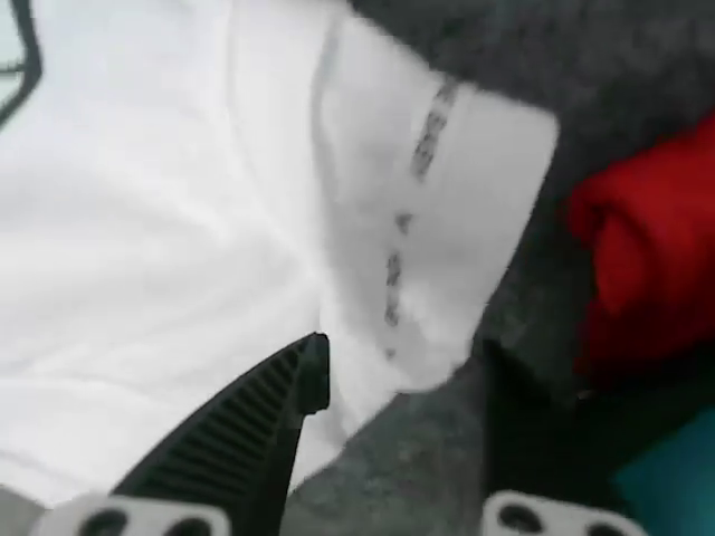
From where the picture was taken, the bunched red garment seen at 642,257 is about 101 mm away.
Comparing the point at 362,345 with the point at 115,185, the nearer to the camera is the point at 115,185.
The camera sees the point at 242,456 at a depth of 89 mm.
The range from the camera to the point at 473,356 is 158 mm.
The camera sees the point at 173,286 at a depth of 150 mm.
